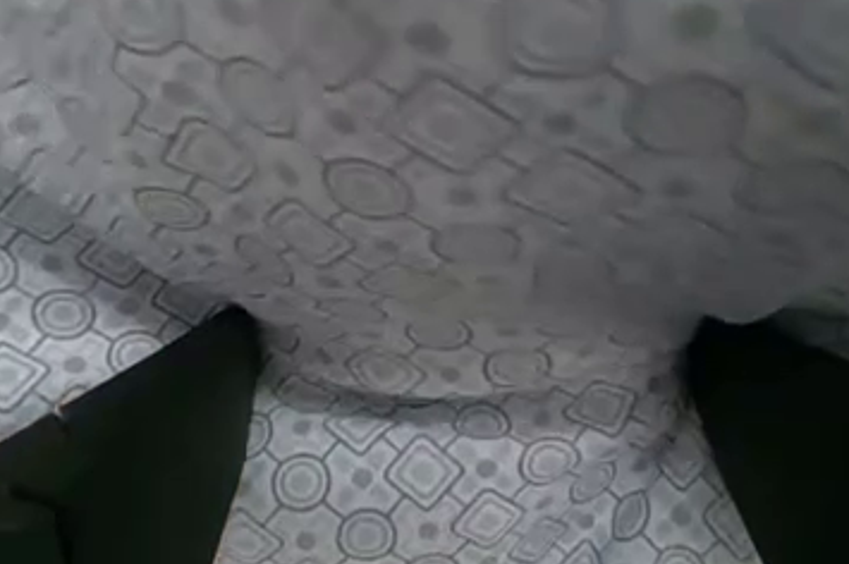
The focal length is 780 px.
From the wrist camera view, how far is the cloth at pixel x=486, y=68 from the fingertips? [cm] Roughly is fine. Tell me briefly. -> Looks like 5 centimetres.
